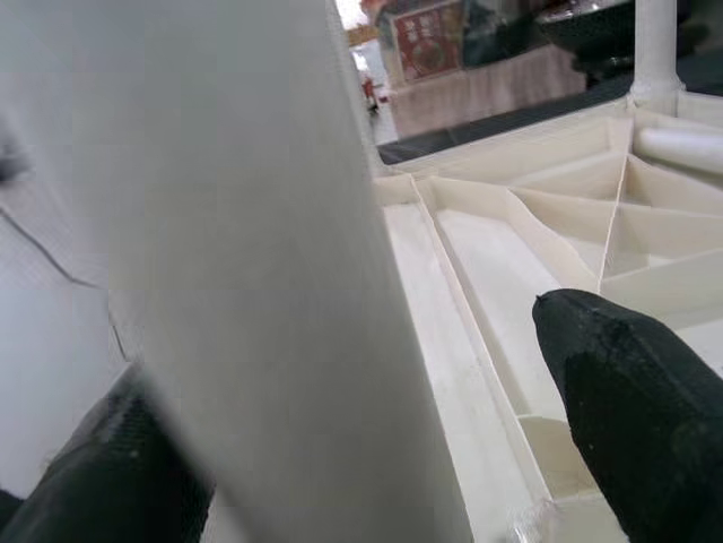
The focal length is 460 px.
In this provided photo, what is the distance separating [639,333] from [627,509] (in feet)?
0.09

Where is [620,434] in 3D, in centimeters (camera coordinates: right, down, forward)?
(3.9, 2.5, 6.9)

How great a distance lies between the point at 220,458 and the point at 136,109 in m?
0.05

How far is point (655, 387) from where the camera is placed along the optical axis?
6.3 centimetres

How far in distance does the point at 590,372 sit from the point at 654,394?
1.3 centimetres

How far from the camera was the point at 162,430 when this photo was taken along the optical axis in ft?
0.21

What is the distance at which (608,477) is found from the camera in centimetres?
7.1

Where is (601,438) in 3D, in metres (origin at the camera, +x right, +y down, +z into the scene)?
(0.038, 0.027, 0.073)

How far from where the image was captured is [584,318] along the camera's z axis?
0.08 meters

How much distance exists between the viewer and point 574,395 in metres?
0.08

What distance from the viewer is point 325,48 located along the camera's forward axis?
0.07 meters

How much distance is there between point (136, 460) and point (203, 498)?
1.4cm

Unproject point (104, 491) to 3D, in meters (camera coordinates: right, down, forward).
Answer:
(-0.032, 0.028, 0.057)

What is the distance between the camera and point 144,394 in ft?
0.22

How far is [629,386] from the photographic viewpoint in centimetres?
6.7

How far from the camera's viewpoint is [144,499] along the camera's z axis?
60 mm

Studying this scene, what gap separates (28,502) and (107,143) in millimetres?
46
